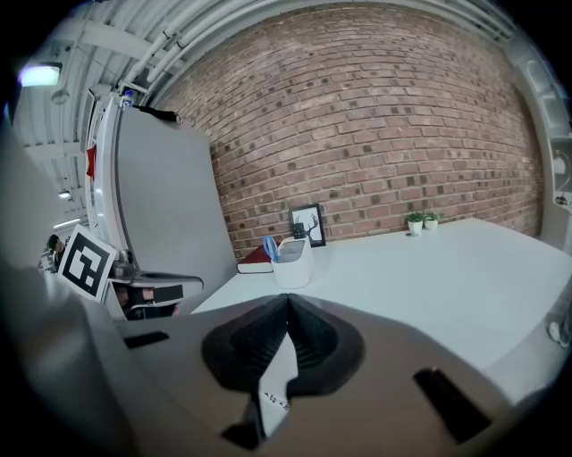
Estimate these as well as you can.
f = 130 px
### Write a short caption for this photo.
A wrist camera's view of a white table against a brick wall, with a white container, a framed deer picture and small potted plants.

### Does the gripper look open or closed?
The gripper looks closed or nearly closed, with its dark fingers together around a pale, narrow object.

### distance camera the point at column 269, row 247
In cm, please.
The distance between the lens and the point at column 269, row 247 is 38.3 cm.

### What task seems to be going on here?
It isn't clear, but the gripper is near a white table and seems to have a pale, narrow object at its fingers, perhaps to move or place it.

